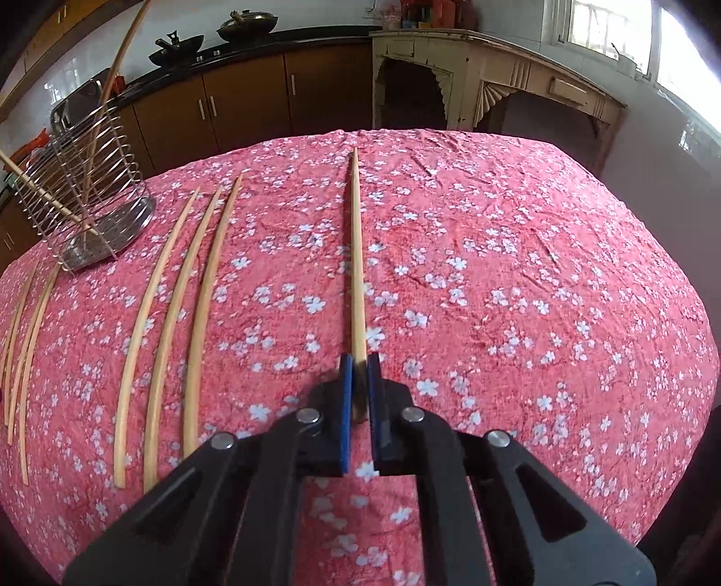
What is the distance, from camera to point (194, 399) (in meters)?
0.110

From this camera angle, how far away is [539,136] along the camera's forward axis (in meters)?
0.796

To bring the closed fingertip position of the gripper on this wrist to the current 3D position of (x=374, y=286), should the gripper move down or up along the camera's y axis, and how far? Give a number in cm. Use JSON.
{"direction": "up", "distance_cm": 4.1}

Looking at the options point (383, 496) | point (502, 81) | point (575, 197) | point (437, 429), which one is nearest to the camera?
point (437, 429)

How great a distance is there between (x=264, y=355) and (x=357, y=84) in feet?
4.445

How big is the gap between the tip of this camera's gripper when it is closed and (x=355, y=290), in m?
0.046

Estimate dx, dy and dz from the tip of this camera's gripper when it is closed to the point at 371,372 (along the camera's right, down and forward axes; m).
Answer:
(0.004, -0.006, -0.022)

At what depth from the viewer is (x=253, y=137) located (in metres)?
1.109

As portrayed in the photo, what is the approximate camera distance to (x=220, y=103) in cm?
90.7

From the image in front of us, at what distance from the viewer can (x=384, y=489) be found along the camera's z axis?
0.094 meters

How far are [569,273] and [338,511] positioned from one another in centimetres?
21.7

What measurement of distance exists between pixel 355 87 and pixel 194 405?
1.385 meters

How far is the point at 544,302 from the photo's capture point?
0.499 ft

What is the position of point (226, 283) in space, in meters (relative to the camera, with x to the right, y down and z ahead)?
(-0.084, -0.007, 0.161)

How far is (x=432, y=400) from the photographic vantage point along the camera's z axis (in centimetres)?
11.8

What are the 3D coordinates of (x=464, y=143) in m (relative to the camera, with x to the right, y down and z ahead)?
(0.140, -0.202, 0.312)

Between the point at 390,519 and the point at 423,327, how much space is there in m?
0.096

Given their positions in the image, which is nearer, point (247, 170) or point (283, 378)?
point (283, 378)

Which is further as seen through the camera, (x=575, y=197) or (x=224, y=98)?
(x=224, y=98)

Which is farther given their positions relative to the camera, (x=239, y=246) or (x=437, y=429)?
(x=239, y=246)

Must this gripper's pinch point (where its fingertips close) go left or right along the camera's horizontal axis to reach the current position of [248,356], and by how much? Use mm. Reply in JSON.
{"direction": "left", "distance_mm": 58}

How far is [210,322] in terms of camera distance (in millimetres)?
142

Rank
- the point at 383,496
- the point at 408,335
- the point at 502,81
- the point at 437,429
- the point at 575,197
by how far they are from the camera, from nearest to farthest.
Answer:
the point at 437,429, the point at 383,496, the point at 408,335, the point at 575,197, the point at 502,81

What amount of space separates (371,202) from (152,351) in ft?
0.624

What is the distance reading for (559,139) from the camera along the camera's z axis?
0.838 metres

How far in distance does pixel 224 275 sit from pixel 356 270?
8.6cm

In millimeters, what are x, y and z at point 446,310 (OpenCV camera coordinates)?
(48, 9, 149)
